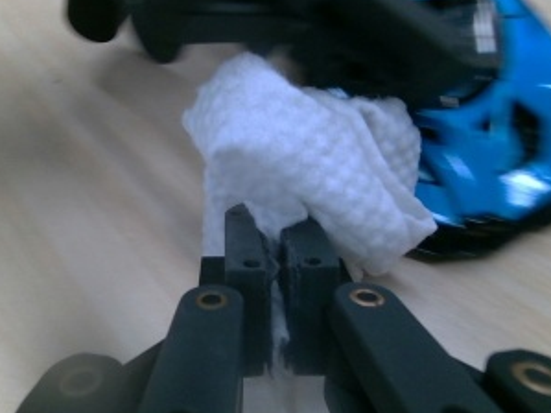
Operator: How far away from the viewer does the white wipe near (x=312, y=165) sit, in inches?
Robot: 3.1 inches
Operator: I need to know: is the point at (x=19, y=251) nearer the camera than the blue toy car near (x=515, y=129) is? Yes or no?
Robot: No
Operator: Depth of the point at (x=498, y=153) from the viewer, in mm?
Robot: 104 millimeters
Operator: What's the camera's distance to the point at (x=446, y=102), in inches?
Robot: 4.2 inches
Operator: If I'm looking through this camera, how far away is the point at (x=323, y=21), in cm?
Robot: 8.0 centimeters
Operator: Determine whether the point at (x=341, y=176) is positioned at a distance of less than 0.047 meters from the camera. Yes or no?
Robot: No
